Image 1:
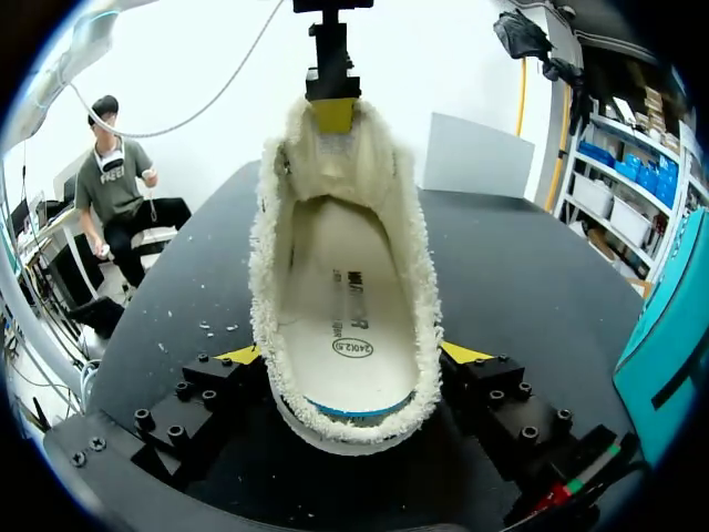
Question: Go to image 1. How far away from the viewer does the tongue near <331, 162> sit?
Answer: 13.7 centimeters.

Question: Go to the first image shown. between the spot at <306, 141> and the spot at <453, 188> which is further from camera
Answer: The spot at <453, 188>.

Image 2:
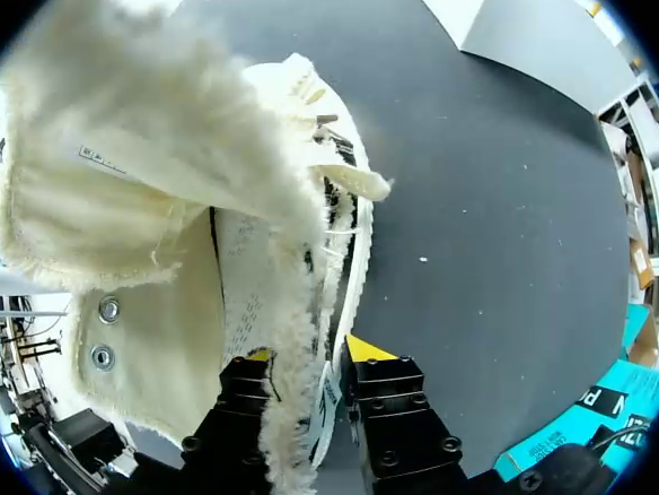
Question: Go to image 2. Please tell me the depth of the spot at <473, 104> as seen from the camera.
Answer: 13.9 centimeters.

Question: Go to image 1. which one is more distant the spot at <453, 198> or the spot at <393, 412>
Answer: The spot at <453, 198>.

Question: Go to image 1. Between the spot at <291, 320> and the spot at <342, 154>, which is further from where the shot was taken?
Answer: The spot at <342, 154>.

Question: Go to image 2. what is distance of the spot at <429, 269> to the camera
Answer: 13.1 centimeters.

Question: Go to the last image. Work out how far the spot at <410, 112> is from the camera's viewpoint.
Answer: 14.0 centimeters.

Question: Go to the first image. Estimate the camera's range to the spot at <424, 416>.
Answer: 6.8 centimeters.

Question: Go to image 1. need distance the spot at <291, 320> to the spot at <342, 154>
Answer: 10.1 centimeters.

